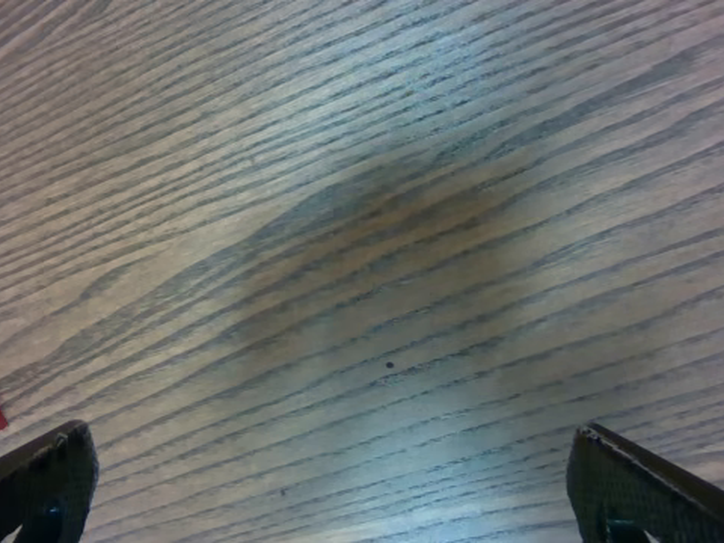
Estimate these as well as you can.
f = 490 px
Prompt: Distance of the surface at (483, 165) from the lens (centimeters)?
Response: The surface at (483, 165) sits about 15.2 centimeters away.

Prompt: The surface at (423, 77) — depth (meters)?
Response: Looks like 0.149 meters.

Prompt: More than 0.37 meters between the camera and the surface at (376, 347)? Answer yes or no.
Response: No

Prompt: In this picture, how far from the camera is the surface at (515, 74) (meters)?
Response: The camera is 0.146 meters from the surface at (515, 74).

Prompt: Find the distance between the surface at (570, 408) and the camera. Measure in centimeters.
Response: The depth is 16.4 centimeters.

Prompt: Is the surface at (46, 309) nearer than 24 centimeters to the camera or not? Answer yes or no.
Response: Yes

